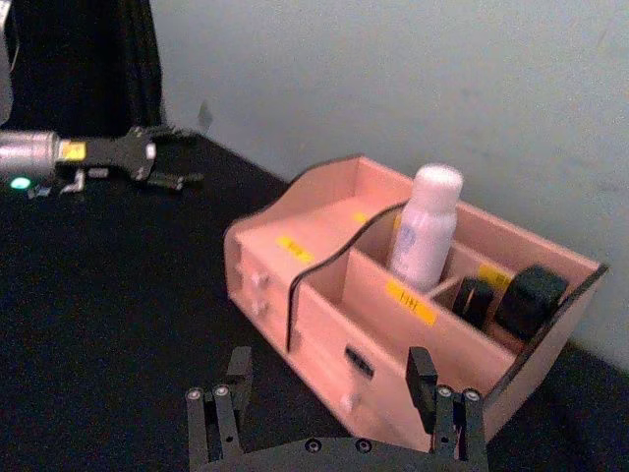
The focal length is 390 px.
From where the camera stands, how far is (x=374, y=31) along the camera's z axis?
491mm

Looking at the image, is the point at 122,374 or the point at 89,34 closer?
the point at 122,374

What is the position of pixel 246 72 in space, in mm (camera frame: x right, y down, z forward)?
(-123, -307, 721)

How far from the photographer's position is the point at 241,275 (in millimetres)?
429

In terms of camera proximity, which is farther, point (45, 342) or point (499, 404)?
point (45, 342)

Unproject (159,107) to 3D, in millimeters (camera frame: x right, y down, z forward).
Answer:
(-409, -345, 1032)

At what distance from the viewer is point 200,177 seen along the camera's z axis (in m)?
0.44

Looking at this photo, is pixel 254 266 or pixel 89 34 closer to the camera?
pixel 254 266

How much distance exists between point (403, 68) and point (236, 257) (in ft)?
1.01

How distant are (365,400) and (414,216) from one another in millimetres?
151

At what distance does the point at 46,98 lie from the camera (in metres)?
0.84

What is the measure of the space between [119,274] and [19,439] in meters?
0.20

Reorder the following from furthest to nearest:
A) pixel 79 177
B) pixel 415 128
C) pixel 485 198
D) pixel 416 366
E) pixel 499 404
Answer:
pixel 415 128 > pixel 485 198 > pixel 79 177 > pixel 499 404 > pixel 416 366

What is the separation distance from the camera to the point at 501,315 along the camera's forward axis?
0.27 m

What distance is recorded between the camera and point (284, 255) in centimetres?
37.6

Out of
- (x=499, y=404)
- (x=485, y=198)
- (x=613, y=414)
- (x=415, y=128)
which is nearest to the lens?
(x=499, y=404)

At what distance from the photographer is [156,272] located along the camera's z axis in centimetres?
46.8

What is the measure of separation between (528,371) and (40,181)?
482 mm

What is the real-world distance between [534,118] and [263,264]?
30.8cm

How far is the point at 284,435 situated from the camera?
30.8cm

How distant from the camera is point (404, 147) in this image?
0.52m

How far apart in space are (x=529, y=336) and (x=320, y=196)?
0.27 m

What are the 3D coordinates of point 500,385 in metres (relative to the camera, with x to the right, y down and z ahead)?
(0.116, 0.092, 0.236)
